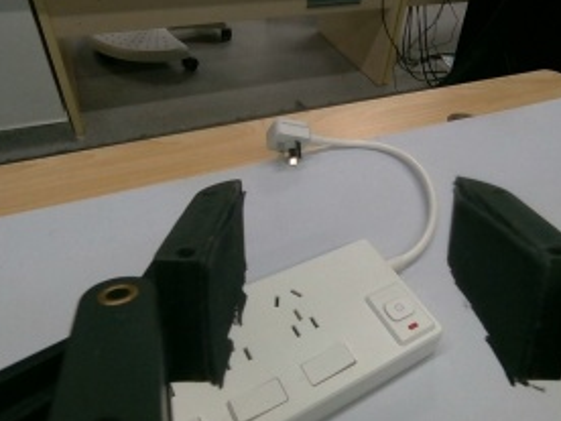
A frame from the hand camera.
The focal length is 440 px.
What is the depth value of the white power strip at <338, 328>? approx. 26.5cm
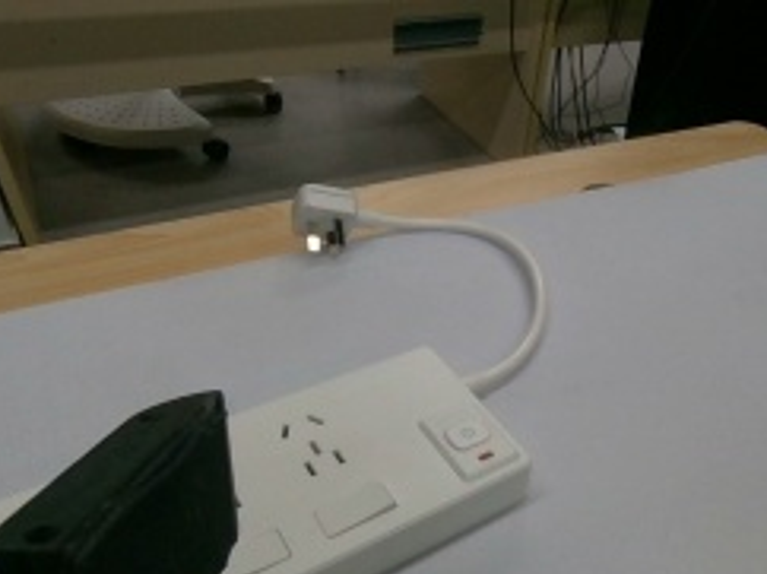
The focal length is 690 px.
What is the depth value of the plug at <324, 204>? approx. 41.0cm
